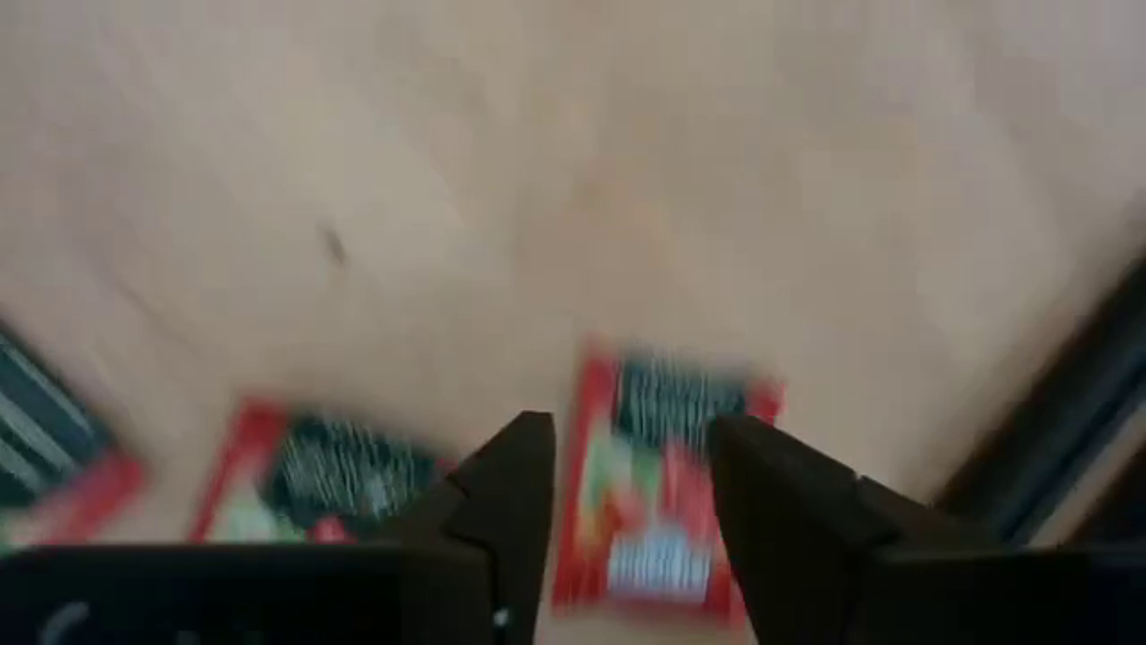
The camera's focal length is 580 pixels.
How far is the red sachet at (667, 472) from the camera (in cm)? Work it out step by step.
Physical span: about 7.5 cm
Endpoints: (648, 608), (683, 363)
Span in pixels = sqrt((683 - 648)^2 + (608 - 363)^2) = 247 px
Depth = focal length * physical span / span in pixels = 580 * 7.5 / 247 = 17.6 cm
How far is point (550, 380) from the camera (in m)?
0.17
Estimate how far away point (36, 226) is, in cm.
14.0
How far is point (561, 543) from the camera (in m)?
0.17
